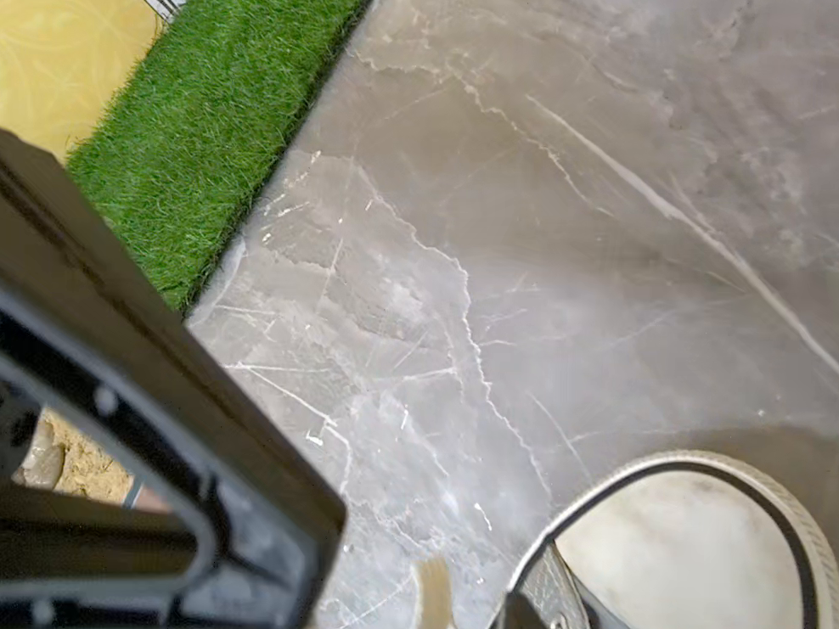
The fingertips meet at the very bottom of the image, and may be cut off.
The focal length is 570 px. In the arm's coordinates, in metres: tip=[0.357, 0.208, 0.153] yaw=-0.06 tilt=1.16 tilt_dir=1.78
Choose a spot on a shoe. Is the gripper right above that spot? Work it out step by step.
Shoe: pixel (682, 586)
Where the gripper would land: (371, 620)
Gap right in the picture ~ 0.038 m
Gap up in the picture ~ 0.017 m
Picture right, in the arm's axes = (cos(yaw), sin(yaw)) = (cos(-0.06), sin(-0.06)) = (0.998, -0.060)
Picture up, in the arm's axes = (-sin(yaw), cos(yaw)) = (0.060, 0.998)
Move = gap right * picture right + gap up * picture up = 0.038 * (0.998, -0.060) + 0.017 * (0.060, 0.998) = (0.039, 0.015) m
New position = tip + move = (0.357, 0.208) + (0.039, 0.015) = (0.396, 0.223) m
Distance to move = sqrt(0.039**2 + 0.015**2) = 0.042 m
Lined up (within 0.02 m)? 0.042 >= 0.02, so no
